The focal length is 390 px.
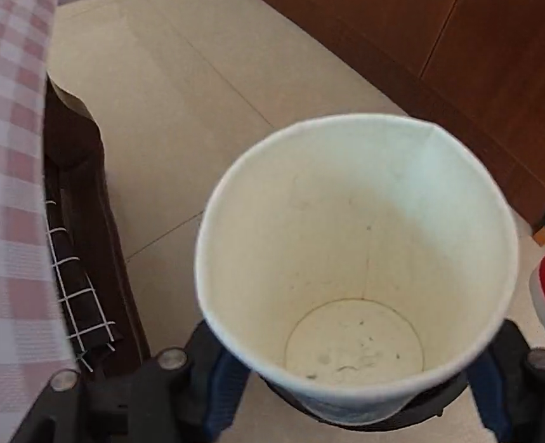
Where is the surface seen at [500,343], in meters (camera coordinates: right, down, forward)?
(0.053, 0.031, 0.079)

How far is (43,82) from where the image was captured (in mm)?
171

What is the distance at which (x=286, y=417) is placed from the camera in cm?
47.6

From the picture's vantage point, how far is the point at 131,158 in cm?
67.5

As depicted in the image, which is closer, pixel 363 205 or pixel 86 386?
pixel 86 386

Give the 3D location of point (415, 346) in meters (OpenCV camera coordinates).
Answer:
(0.048, 0.045, 0.124)

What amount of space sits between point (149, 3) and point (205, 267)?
112.0 cm

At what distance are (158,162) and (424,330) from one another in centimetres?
62.9

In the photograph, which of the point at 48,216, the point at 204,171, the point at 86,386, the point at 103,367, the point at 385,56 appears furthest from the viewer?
the point at 385,56

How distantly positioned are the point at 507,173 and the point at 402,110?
27.2 centimetres

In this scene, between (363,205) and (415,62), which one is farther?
(415,62)

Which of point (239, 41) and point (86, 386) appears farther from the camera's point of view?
point (239, 41)

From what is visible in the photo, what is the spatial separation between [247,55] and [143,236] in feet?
1.63

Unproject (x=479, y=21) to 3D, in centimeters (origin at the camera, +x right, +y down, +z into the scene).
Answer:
(33.9, -33.8, 52.1)

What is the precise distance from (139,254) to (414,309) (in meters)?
0.53

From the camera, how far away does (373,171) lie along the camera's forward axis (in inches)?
4.07

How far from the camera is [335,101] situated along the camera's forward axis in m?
0.79

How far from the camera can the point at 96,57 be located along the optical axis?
810mm

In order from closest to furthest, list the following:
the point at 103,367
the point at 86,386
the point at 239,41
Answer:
the point at 86,386
the point at 103,367
the point at 239,41

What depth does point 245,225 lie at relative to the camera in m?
0.10

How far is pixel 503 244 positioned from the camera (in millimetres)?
74

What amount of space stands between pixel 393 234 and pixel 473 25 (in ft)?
2.02

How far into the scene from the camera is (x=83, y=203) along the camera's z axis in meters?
0.51
